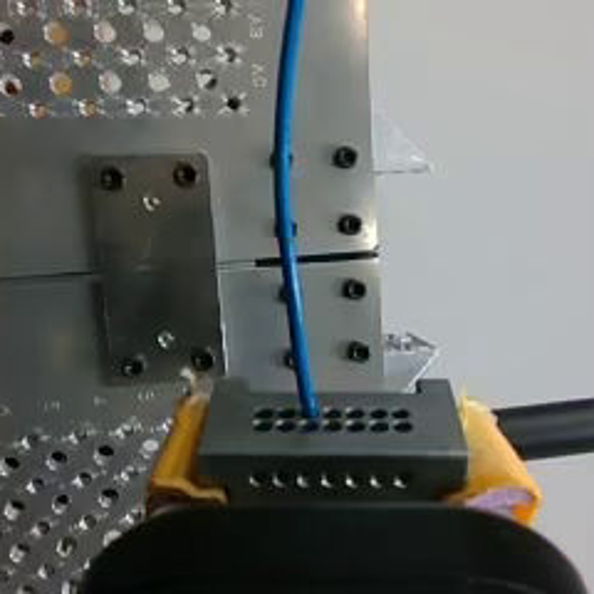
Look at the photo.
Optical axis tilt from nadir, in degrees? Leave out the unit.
9

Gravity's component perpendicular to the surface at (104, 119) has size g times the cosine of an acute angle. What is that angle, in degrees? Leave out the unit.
3

